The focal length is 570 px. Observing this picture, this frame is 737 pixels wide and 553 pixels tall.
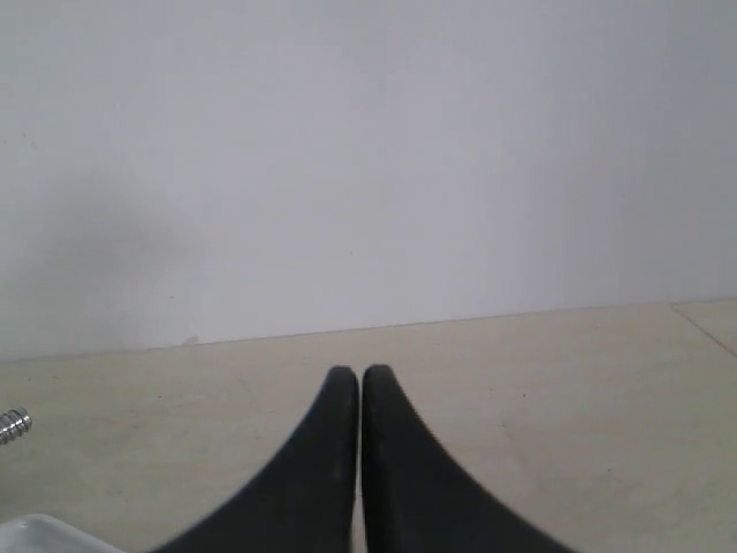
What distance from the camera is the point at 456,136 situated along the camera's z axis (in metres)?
0.634

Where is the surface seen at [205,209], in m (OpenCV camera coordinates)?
(-0.187, -0.051, 0.662)

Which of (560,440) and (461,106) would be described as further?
(461,106)

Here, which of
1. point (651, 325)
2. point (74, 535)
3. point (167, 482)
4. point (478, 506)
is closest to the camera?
point (478, 506)

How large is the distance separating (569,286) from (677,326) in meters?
0.124

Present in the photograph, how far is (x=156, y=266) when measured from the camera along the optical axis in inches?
27.03

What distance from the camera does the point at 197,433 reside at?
0.538m

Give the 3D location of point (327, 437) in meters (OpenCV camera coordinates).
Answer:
(-0.006, 0.028, 0.086)

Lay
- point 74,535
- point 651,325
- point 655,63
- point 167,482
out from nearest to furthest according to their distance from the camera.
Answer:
point 74,535 → point 167,482 → point 655,63 → point 651,325

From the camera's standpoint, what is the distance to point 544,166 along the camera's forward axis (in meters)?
0.648

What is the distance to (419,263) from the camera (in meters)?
0.685

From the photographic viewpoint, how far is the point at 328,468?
0.255 feet

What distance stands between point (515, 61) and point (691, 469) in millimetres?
417

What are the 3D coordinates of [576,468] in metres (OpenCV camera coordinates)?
(0.164, 0.168, 0.447)

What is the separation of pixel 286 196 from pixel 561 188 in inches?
12.50

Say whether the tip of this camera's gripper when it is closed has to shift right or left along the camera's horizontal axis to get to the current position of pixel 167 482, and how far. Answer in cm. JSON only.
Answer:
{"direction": "left", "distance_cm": 16.5}

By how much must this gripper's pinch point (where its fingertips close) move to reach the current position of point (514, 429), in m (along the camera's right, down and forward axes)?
(0.130, 0.123, 0.380)

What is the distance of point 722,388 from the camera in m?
0.533

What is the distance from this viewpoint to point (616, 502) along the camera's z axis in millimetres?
410

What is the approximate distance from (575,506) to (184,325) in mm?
492

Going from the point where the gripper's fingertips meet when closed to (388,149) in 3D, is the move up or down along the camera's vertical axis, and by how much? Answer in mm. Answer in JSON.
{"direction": "up", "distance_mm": 149}

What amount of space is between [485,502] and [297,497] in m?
0.023

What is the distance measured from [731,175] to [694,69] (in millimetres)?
131

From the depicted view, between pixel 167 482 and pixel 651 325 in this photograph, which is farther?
pixel 651 325

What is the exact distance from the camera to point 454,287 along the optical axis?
2.284 ft

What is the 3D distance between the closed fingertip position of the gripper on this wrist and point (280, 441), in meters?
0.425

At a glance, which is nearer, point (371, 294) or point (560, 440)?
point (560, 440)
